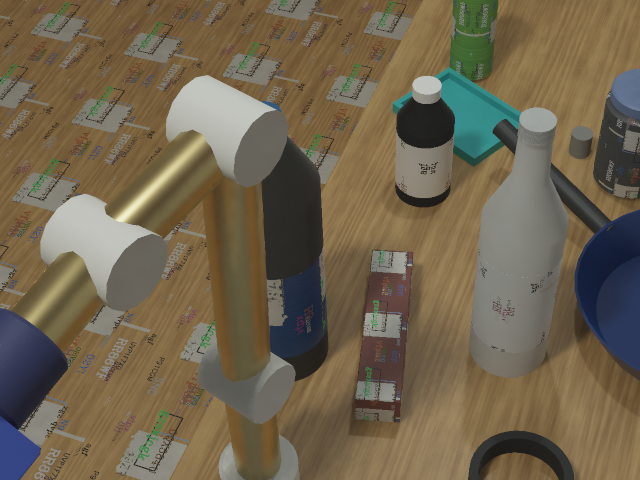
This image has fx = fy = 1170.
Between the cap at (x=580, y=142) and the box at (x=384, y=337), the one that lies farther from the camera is the cap.
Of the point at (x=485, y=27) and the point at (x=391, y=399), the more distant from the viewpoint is the point at (x=485, y=27).
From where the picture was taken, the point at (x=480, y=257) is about 105.4 centimeters away.
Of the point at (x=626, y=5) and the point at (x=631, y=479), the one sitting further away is the point at (x=626, y=5).
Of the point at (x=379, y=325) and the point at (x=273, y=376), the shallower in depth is the point at (x=273, y=376).
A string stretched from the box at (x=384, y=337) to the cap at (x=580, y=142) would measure 36.4 centimeters.
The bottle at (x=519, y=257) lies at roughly 101.1 centimeters from the camera.
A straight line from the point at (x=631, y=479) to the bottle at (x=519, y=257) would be 23.5 centimeters long.
